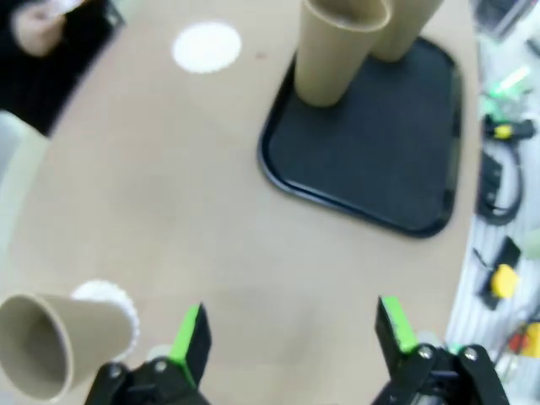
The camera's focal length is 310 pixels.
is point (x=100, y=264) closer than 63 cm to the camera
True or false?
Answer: True
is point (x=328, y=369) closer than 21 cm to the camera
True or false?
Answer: False
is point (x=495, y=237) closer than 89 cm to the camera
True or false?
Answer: True
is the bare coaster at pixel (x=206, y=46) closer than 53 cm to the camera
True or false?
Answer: True
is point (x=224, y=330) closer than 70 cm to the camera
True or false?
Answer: True
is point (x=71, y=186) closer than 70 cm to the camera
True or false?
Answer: True
